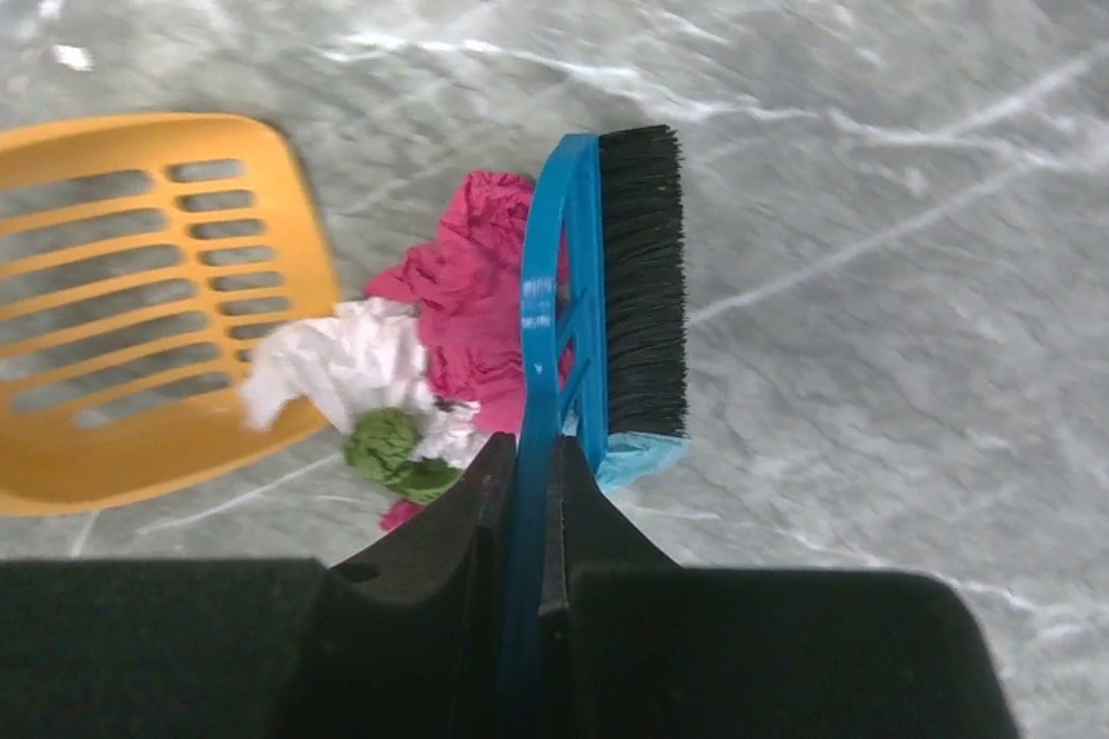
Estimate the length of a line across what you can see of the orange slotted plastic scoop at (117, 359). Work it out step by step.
Actual size ≈ 10.5 cm
Endpoints: (117, 117), (117, 504)
Size in the image = 504 - 117 = 387 px
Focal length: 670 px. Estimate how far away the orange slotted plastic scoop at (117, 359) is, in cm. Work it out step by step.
Depth = focal length · actual size / size in the image = 670 · 10.5 / 387 = 18.2 cm
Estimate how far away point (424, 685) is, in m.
0.06
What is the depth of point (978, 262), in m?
0.20
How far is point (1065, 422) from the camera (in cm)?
23.2
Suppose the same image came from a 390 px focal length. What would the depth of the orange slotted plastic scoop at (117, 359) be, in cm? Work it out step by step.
Depth = focal length · actual size / size in the image = 390 · 10.5 / 387 = 10.6 cm
